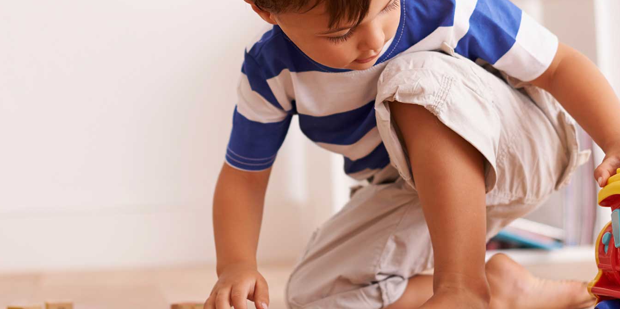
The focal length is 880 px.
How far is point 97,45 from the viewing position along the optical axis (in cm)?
200

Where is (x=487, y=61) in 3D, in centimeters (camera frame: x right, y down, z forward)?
(20, -10, 98)

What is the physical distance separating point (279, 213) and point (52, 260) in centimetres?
52

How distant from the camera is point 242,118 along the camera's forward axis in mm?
1000

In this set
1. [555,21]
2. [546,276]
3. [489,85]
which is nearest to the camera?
[489,85]

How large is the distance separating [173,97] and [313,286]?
1048 millimetres

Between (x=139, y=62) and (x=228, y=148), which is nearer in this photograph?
(x=228, y=148)

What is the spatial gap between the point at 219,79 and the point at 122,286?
617 millimetres

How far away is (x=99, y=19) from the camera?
2002 mm

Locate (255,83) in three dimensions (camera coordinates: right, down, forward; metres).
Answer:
(-0.06, -0.08, 0.98)

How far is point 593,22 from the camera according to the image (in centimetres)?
182

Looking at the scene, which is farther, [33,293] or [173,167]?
[173,167]

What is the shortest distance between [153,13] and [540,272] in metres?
1.05

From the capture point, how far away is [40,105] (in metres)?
1.98

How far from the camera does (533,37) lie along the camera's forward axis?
96cm

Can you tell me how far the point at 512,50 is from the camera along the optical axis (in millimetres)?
956

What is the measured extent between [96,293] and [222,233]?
0.58m

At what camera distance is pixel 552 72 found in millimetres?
967

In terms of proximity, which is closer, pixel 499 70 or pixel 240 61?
pixel 499 70

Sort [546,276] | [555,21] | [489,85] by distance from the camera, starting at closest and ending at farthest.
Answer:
[489,85] → [546,276] → [555,21]

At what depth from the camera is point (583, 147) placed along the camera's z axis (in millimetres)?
1785

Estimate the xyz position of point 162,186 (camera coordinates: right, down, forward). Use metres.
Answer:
(-0.34, 0.07, 2.00)

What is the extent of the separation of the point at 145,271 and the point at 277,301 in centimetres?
63
